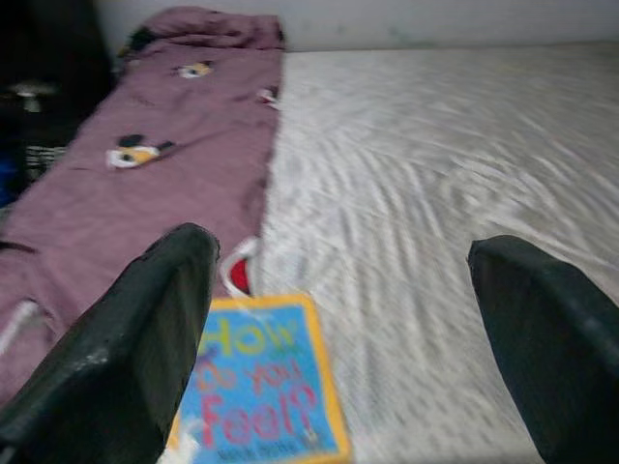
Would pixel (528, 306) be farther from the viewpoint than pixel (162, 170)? Nope
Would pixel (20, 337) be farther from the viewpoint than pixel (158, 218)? Nope
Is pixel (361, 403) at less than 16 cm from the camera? Nope
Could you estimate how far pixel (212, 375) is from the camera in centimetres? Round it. 39 cm
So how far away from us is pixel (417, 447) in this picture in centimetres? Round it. 35 cm
